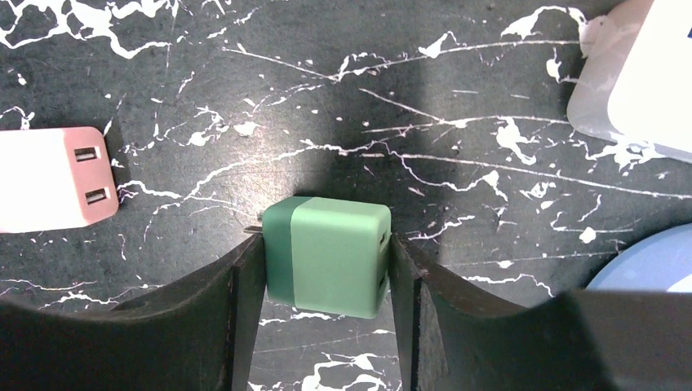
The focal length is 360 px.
Input: I need the distance between the fingertips and the green plug at 326,257. In cm, please. Roughly is fine. Return JSON.
Output: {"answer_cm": 2}
